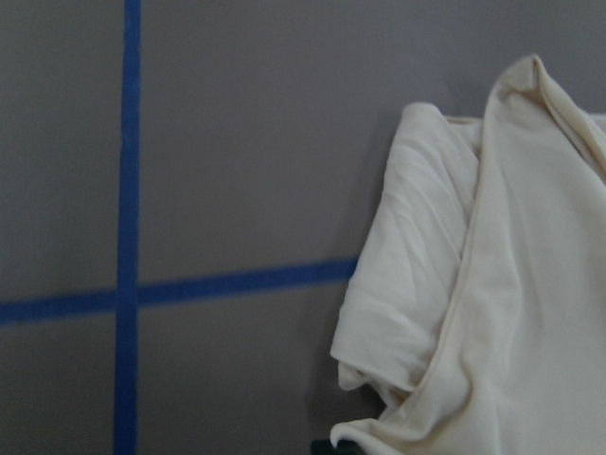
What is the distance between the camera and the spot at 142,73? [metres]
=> approximately 0.244 metres
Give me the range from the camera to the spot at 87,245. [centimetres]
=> approximately 21.0 centimetres
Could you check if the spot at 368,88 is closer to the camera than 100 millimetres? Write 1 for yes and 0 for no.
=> 0
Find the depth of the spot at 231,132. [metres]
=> approximately 0.235 metres
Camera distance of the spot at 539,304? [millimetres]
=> approximately 205 millimetres
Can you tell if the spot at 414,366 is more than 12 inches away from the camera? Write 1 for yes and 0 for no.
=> 0
